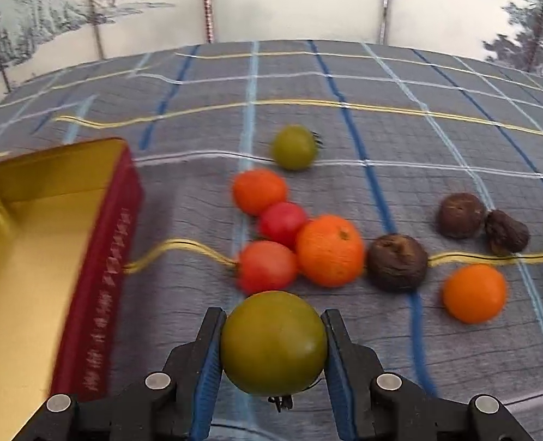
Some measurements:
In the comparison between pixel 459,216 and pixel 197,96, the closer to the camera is pixel 459,216.
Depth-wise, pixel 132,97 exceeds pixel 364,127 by 55 mm.
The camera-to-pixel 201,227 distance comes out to 212 mm.
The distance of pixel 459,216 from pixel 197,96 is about 317 mm.
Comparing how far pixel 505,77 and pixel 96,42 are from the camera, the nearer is pixel 505,77.
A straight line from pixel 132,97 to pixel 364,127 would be 282 mm long.
